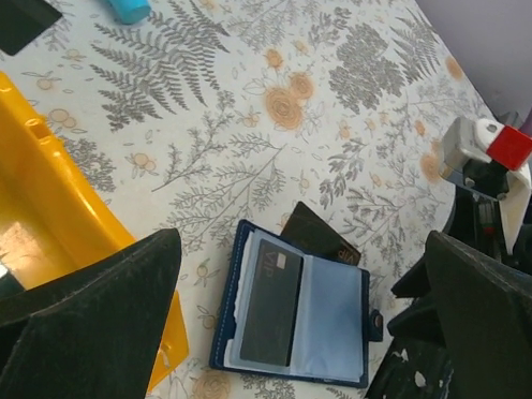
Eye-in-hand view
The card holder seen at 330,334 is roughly 3.8 inches across.
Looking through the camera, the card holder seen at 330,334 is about 13.6 inches away.
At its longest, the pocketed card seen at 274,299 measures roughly 3.3 inches.
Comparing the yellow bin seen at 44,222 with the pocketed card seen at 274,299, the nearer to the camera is the yellow bin.
